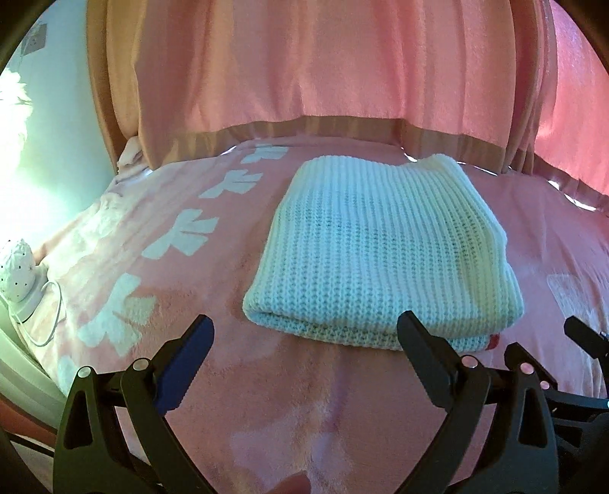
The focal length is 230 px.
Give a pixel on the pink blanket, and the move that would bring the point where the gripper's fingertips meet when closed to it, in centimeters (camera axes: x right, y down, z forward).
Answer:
(267, 380), offset (-2.7, 6.5, 2.4)

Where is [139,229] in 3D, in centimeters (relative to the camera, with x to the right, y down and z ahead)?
(-26.9, -3.0, 31.3)

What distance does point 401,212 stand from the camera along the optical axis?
0.649 feet

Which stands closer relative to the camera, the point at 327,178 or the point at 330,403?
the point at 330,403

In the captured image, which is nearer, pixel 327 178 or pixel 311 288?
pixel 311 288

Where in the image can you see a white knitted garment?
[377, 251]

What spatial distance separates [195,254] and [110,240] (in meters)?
0.201

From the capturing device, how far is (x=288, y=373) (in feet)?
0.519

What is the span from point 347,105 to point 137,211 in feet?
1.588

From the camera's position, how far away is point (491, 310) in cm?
12.0

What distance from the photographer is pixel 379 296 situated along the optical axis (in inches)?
5.84

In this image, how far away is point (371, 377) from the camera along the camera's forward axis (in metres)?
0.151

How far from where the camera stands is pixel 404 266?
0.163 m

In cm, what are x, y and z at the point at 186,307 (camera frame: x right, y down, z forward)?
(-11.5, 5.9, 20.4)

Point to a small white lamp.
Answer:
(17, 270)

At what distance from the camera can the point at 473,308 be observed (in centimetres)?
13.0

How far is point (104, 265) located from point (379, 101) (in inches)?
23.78

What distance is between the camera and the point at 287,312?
15.2 cm

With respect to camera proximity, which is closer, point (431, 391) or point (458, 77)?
point (431, 391)

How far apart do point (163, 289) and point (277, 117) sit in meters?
0.428
